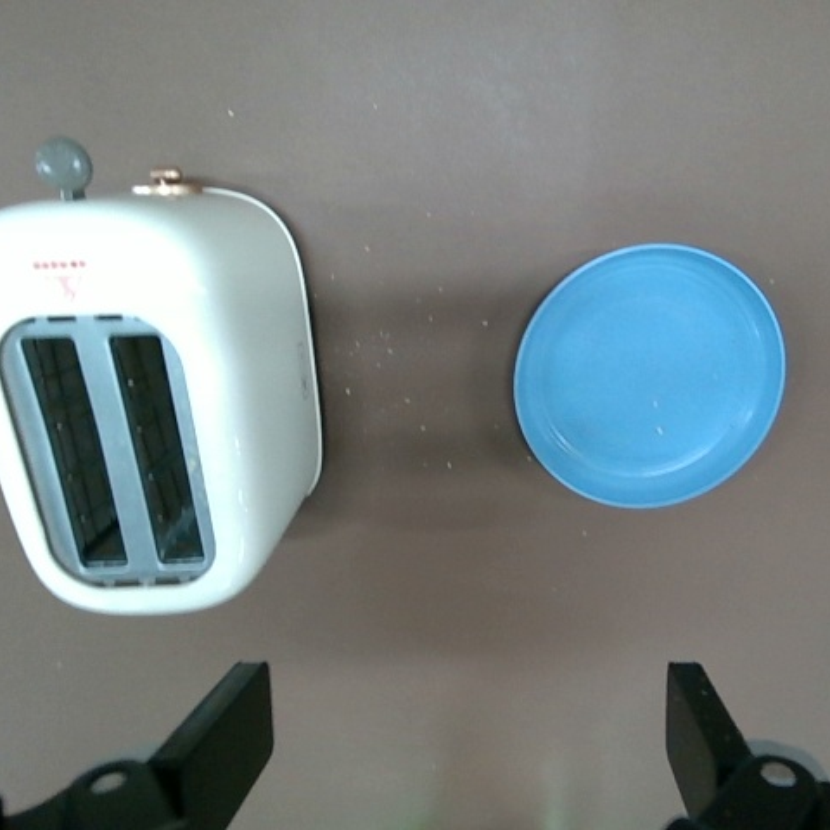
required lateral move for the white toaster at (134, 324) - Left.
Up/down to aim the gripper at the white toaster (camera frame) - Up.
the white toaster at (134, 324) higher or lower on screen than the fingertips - Higher.
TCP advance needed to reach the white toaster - 0.164 metres.
